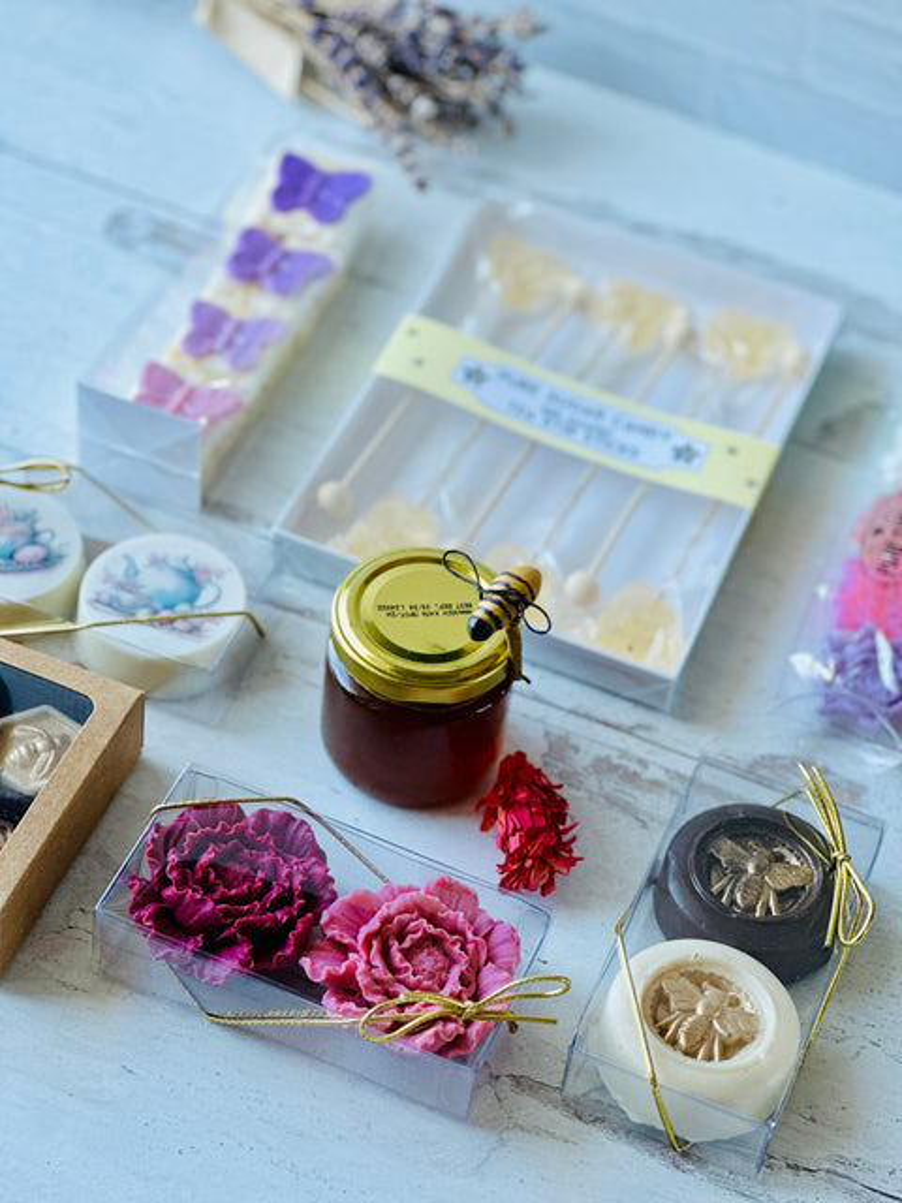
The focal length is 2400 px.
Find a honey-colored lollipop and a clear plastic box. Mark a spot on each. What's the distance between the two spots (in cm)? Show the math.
Honey-colored lollipop: at (639, 596), depth ≈ 73.3 cm
Clear plastic box: at (553, 480), depth ≈ 77.3 cm
Difference in the image plane ≈ 4.5 cm
Depth difference = 77.3 - 73.3 = 4.0 cm
Straight-line distance = √(difference in the image plane² + depth difference²) = √(4.5² + 4.0²) = 6.0 cm
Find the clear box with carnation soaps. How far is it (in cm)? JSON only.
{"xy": [324, 940], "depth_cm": 63.0}
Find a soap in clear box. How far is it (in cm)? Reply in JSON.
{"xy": [301, 993], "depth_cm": 62.1}
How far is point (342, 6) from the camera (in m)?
0.87
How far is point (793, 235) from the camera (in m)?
0.89
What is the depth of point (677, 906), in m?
0.64
